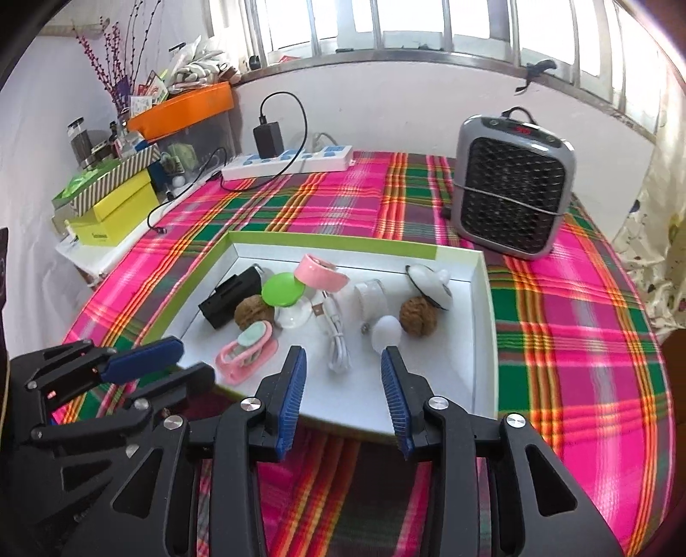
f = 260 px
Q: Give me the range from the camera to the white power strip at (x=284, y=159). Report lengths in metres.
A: 0.421
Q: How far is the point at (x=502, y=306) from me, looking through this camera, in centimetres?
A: 19.2
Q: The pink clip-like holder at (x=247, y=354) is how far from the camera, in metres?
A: 0.164
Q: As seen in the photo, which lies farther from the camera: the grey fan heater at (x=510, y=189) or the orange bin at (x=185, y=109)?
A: orange bin
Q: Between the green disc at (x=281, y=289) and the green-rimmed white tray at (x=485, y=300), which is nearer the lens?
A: green-rimmed white tray
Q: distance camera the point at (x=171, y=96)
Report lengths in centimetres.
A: 35.2
